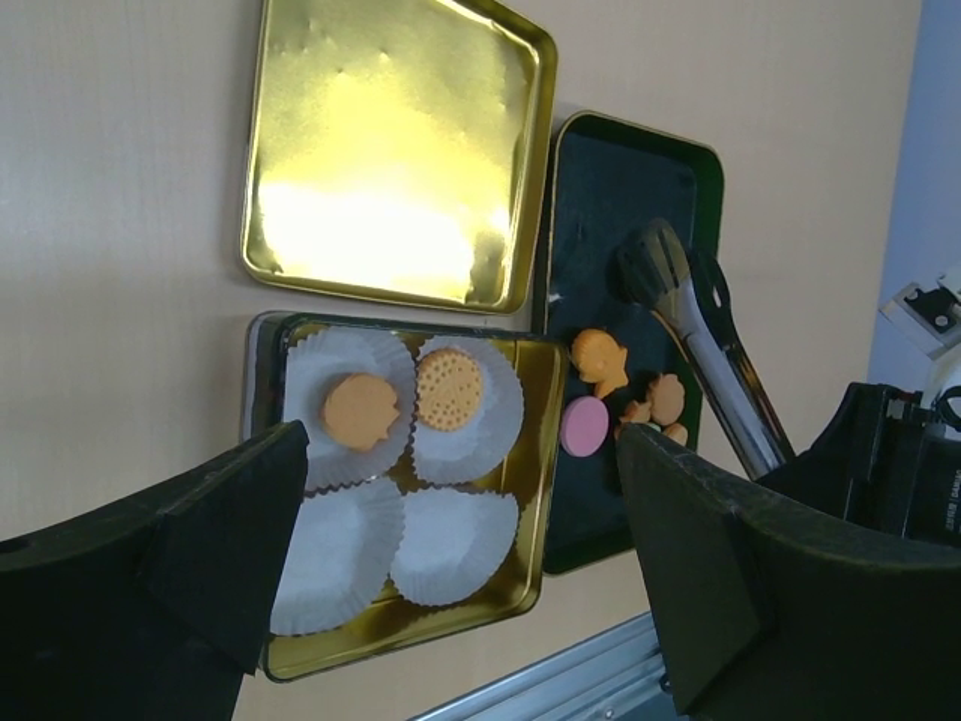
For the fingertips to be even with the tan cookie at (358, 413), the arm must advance 9.5 cm.
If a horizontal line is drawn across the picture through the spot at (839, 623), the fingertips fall above it.
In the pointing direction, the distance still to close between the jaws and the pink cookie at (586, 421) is 15.6 cm.
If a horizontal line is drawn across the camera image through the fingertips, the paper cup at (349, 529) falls below it.
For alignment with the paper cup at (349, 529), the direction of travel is left.
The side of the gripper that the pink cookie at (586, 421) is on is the right.
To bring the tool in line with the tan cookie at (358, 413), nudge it left.
